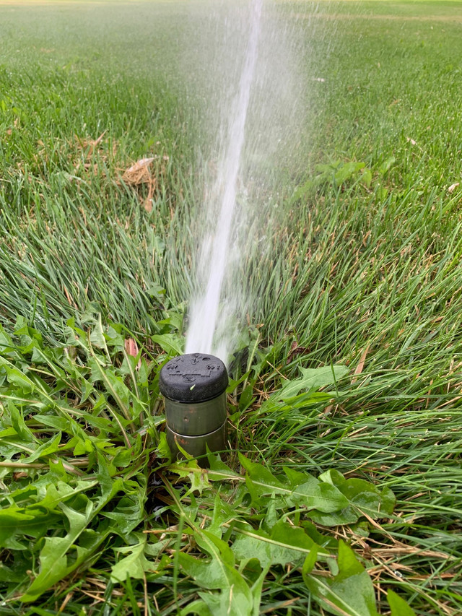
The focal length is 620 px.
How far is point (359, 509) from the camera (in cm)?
37.7
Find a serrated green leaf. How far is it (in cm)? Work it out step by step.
Location: (292, 492)
Opposite edges: (246, 475), (347, 505)
Size in pixels = √((347 - 246)² + (505 - 475)²) = 105 px
Real size ≈ 6.3 cm
Depth = focal length · real size / size in pixels = 620 · 6.3 / 105 = 37.2 cm
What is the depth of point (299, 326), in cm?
52.7
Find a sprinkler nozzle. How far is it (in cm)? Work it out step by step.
Location: (195, 403)
Opposite edges: (193, 353), (197, 456)
Size in pixels = √((197 - 193)² + (456 - 353)²) = 103 px
Real size ≈ 6.5 cm
Depth = focal length · real size / size in pixels = 620 · 6.5 / 103 = 39.1 cm
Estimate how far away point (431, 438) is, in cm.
41.7
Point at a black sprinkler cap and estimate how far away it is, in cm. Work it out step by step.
Location: (193, 378)
Opposite edges: (159, 382), (227, 374)
Size in pixels = √((227 - 159)² + (382 - 374)²) = 68 px
Real size ≈ 4.3 cm
Depth = focal length · real size / size in pixels = 620 · 4.3 / 68 = 39.2 cm
